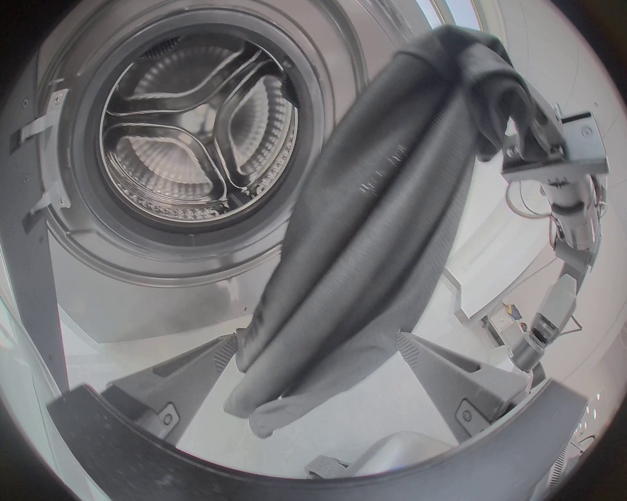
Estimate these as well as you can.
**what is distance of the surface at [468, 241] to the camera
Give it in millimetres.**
1798 millimetres

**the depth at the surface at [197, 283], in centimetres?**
27.8 centimetres

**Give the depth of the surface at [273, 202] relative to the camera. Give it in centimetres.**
30.6 centimetres

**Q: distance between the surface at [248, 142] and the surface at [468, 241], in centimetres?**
268.3 centimetres

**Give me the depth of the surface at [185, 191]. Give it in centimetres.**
40.5 centimetres

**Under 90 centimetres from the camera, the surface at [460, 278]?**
nope

